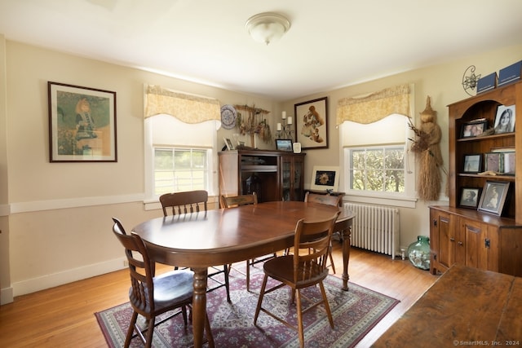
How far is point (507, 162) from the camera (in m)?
2.406
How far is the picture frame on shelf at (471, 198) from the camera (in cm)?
276.2
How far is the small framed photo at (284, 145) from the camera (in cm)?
446.5
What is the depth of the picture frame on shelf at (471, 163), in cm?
273.2
